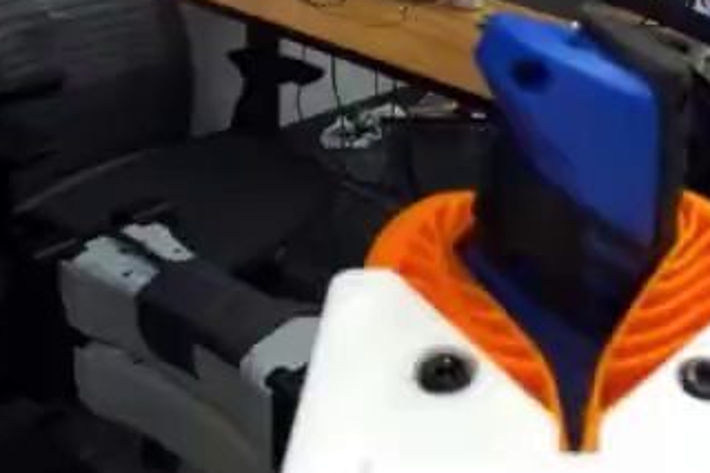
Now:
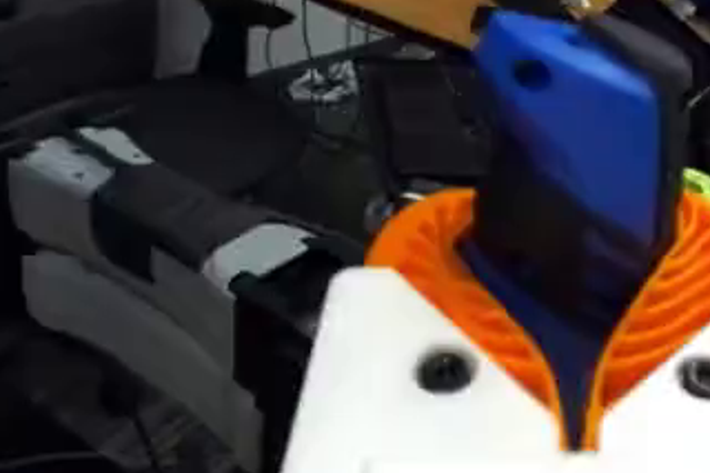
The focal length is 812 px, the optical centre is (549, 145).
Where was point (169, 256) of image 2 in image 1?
[210, 352]
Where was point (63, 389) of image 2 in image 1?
[108, 445]
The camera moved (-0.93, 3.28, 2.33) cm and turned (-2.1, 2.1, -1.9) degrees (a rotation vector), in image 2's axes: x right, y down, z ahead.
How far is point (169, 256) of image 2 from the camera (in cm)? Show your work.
Match in image 1: (210, 352)
Lens distortion: small
Corrected for the turn = (210, 352) rotated by (2.1, -2.1, 1.9) degrees = (171, 312)
Disparity in y = 312 - 256 = 56 px
Pixels from centre = 312 - 145 = 167 px
Depth = (focal length * move down - pixels from centre * move ahead) / disparity = (812 * 3.28 - 167 * 2.33) / 56 = (2663.36 - 389.11) / 56 = 2274.25 / 56 = 40.6 cm
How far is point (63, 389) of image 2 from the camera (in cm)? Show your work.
Match in image 1: (108, 445)
Lens distortion: small
Corrected for the turn = (108, 445) rotated by (2.1, -2.1, 1.9) degrees = (65, 402)
Disparity in y = 402 - 389 = 13 px
Pixels from centre = 402 - 145 = 257 px
Depth = (focal length * move down - pixels from centre * move ahead) / disparity = (812 * 3.28 - 257 * 2.33) / 13 = (2663.36 - 598.81) / 13 = 2064.55 / 13 = 158.8 cm
